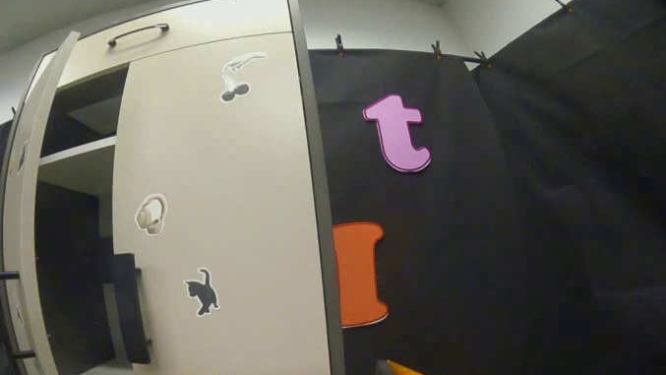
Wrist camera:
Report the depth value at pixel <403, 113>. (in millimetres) 968
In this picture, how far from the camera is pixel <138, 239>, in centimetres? 33.0
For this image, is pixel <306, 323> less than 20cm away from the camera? no
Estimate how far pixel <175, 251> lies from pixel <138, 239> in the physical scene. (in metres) 0.056
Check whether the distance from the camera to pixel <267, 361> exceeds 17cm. yes
